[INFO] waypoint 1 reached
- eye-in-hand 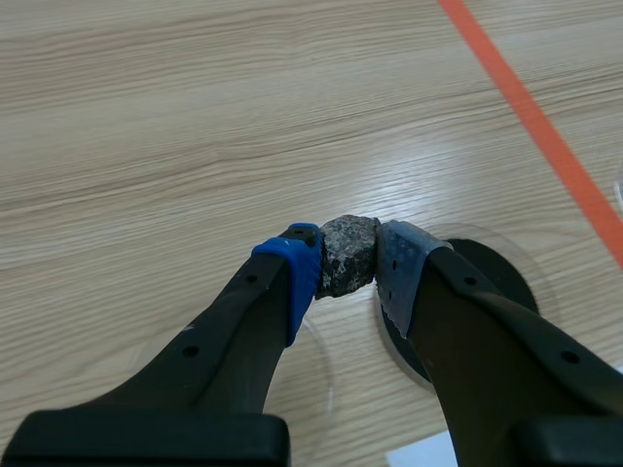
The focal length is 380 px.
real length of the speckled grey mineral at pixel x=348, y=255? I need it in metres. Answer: 0.028 metres
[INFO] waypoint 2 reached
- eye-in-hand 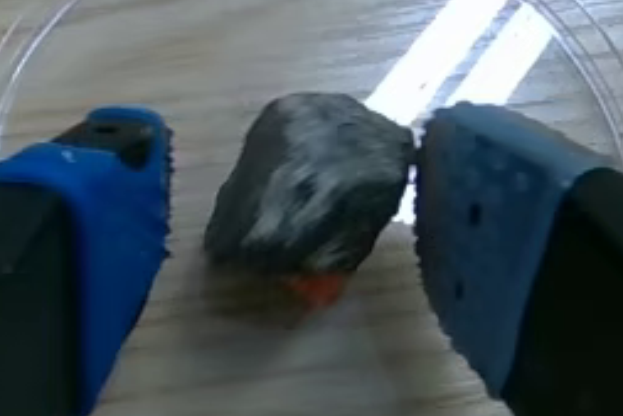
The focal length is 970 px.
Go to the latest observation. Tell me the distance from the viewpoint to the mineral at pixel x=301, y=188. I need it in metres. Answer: 0.125 metres
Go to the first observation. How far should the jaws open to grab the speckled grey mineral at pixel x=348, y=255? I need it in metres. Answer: 0.019 metres
